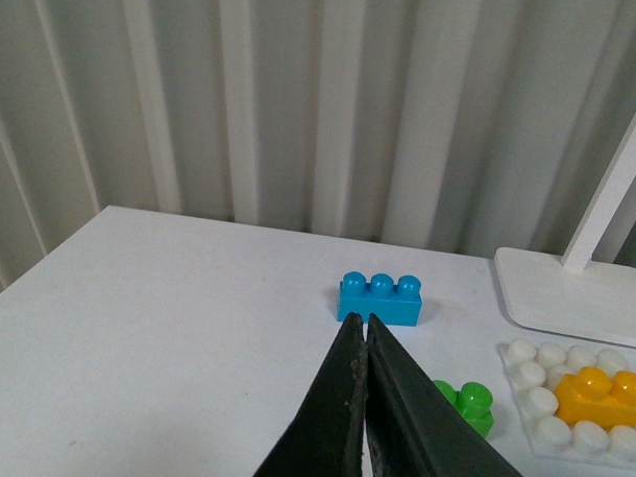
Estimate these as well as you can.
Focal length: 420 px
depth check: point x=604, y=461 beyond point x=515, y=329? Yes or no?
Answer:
No
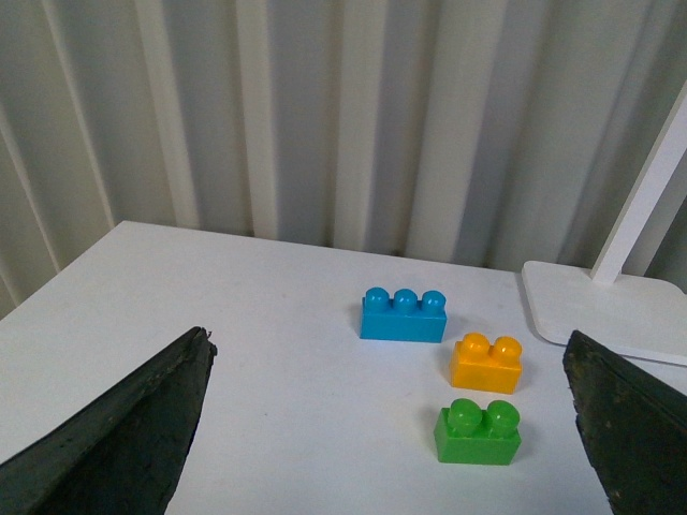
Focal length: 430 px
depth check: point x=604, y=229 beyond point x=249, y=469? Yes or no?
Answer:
Yes
